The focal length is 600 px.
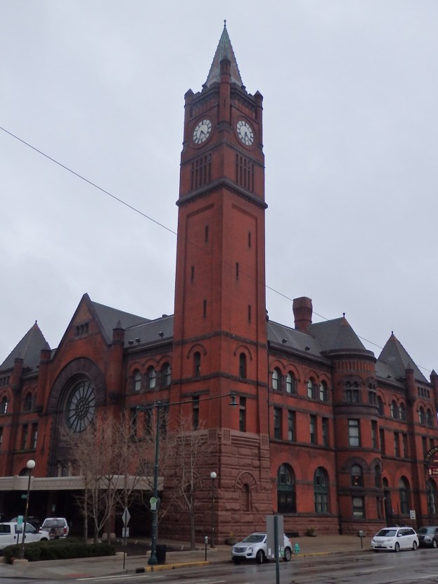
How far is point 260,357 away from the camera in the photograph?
4504 cm

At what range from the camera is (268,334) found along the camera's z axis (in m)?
50.0

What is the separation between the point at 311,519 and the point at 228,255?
22145mm

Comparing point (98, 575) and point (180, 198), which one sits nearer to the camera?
point (98, 575)

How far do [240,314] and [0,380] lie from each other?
3480 centimetres

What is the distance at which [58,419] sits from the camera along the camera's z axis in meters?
55.2

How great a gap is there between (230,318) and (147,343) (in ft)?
29.9

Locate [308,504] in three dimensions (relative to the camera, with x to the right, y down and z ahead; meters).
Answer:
(7.23, 17.10, 48.26)

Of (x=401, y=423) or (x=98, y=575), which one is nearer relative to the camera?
(x=98, y=575)

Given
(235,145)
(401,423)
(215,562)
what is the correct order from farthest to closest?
(401,423) → (235,145) → (215,562)

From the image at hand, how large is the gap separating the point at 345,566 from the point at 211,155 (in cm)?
3211

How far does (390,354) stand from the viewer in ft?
231

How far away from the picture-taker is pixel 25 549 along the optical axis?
26505mm

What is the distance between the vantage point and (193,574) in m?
24.0

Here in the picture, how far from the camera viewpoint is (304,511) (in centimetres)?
4747

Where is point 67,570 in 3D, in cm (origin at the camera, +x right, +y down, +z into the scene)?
(-631, 1158, 2481)

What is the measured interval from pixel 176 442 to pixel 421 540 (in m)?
19.5

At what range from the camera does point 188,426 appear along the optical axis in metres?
41.3

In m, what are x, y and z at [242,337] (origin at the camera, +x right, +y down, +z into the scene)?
(1.69, 3.30, 43.79)

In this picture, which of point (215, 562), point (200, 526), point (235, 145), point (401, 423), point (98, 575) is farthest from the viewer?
point (401, 423)

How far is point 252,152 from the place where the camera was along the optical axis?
165 ft

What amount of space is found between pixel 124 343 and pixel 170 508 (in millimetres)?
15525

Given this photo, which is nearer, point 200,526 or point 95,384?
point 200,526
